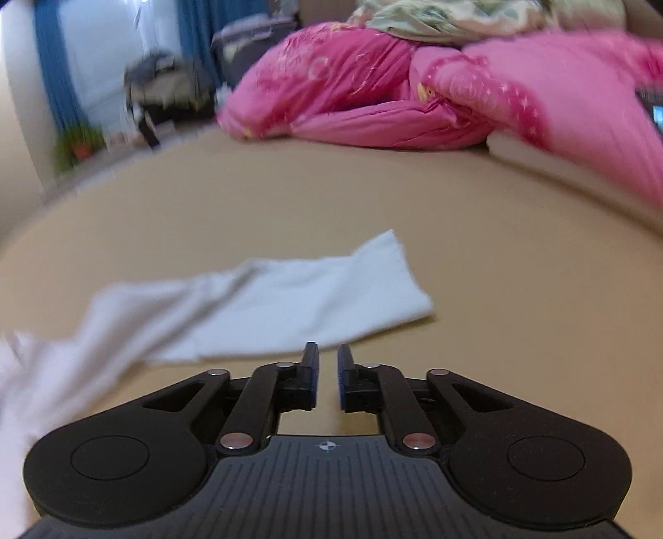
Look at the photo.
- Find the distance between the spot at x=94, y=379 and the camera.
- 0.203m.
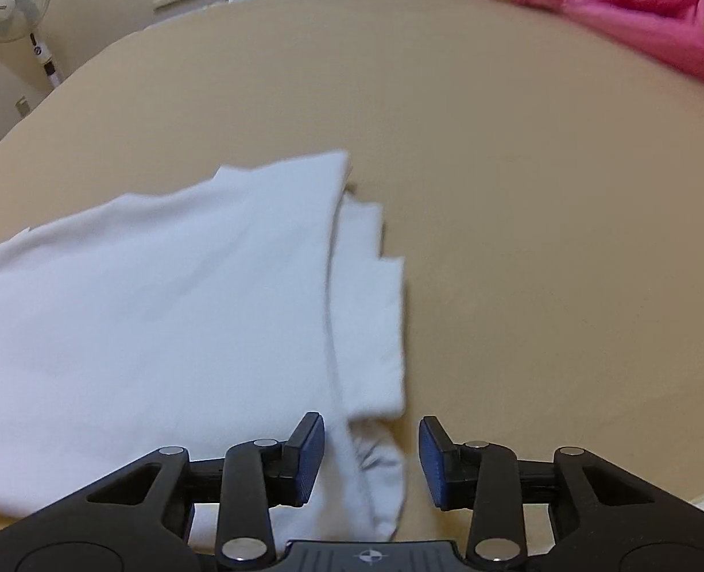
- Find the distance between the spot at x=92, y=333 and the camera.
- 0.259m.
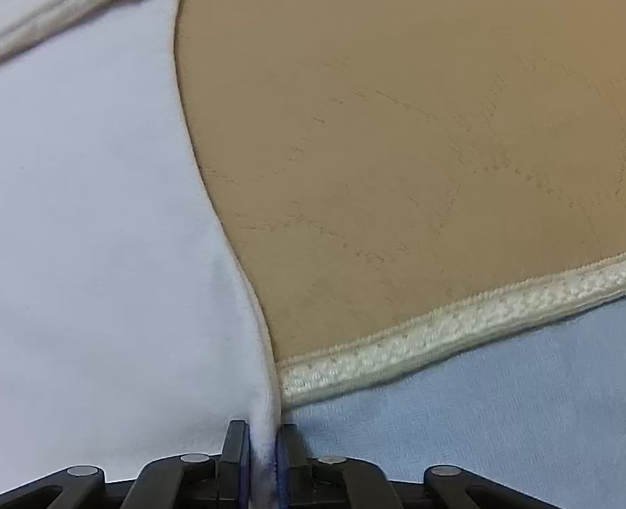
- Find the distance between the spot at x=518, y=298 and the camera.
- 0.166m.
